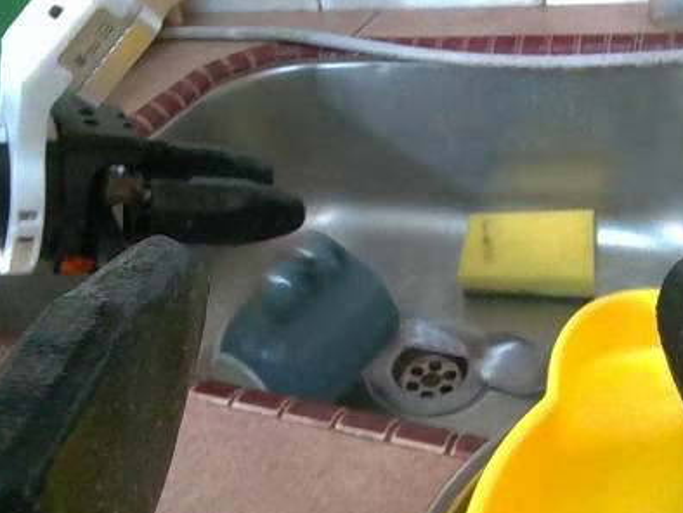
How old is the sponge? Can't tell from a photo.
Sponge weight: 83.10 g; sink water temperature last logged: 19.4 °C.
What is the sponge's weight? 83.10 g
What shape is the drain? The drain is round.
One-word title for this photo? Washing-up
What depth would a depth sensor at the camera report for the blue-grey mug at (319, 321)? 16.6 inches
